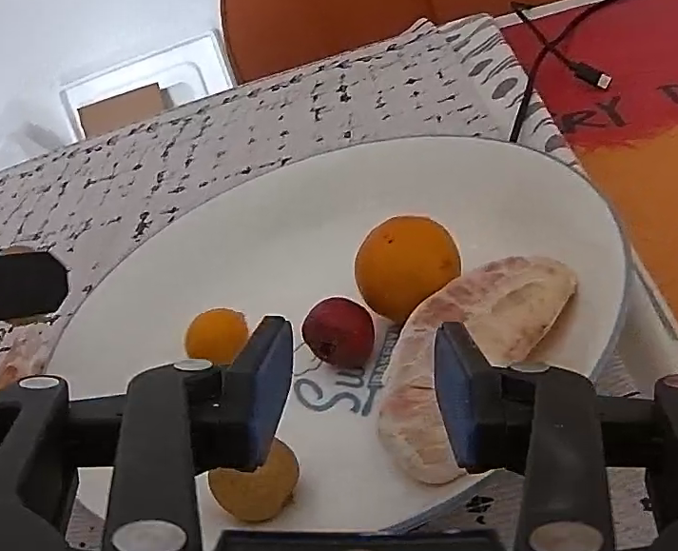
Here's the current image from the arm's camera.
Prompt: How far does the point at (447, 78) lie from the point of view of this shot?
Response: 43.5 cm.

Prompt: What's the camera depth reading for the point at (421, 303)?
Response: 23.3 cm.

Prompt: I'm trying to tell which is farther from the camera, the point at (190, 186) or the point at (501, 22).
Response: The point at (501, 22).

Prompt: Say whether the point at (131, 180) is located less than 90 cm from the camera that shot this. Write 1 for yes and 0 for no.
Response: 1

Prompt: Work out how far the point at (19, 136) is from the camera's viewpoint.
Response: 182.0 cm.

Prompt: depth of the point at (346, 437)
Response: 22.4 cm.

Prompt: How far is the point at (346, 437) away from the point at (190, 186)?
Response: 24.6 cm.

